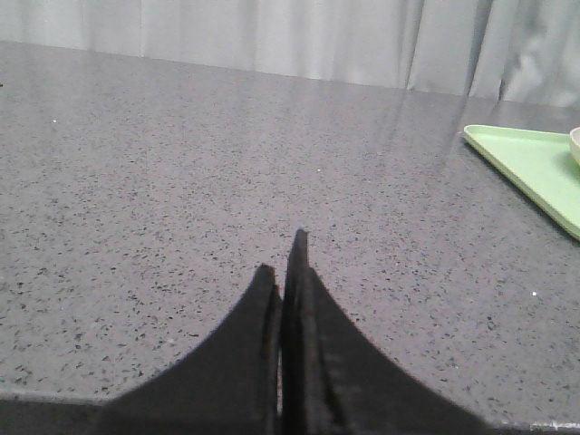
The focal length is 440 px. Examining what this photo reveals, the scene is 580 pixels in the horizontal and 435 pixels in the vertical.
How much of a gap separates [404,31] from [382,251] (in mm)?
541

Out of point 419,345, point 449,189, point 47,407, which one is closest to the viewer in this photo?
point 47,407

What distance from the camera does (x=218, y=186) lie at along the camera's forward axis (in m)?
0.336

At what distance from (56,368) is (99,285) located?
52 millimetres

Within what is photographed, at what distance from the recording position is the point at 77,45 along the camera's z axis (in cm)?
70.6

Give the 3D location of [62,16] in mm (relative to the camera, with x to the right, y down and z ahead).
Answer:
(-350, -277, 686)

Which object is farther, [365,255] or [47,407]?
[365,255]

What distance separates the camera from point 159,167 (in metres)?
0.355

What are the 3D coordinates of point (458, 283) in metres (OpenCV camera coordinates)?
(0.098, 0.050, 0.261)

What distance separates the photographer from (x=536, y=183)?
0.414 meters

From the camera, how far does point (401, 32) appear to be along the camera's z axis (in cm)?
71.5

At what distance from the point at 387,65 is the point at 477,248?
509 mm

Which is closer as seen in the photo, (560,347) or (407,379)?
(407,379)

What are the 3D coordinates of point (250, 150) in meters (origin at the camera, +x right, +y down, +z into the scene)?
(-0.037, -0.043, 0.411)

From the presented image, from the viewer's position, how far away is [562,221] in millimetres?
334

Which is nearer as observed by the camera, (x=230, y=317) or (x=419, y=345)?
(x=230, y=317)

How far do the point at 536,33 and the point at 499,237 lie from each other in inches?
22.20

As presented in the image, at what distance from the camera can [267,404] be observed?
0.064 metres

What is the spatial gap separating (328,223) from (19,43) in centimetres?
65.7

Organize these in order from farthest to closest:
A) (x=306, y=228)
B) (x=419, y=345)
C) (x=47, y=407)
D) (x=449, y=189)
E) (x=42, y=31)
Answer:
(x=42, y=31) > (x=449, y=189) > (x=306, y=228) > (x=419, y=345) > (x=47, y=407)

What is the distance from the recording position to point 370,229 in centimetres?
30.4

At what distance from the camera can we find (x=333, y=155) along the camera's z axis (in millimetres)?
425

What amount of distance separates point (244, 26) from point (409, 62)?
27.5cm
